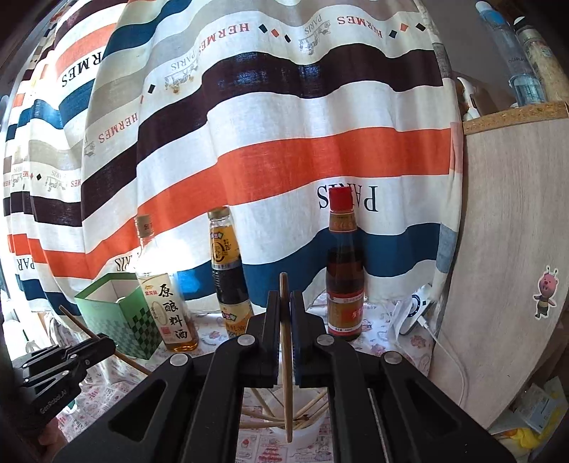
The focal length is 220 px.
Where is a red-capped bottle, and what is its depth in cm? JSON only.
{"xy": [344, 266], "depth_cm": 32.0}
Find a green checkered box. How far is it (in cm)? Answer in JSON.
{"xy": [113, 307], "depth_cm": 27.7}
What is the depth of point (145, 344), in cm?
31.7
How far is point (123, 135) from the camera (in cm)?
29.3
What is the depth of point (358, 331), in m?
0.344
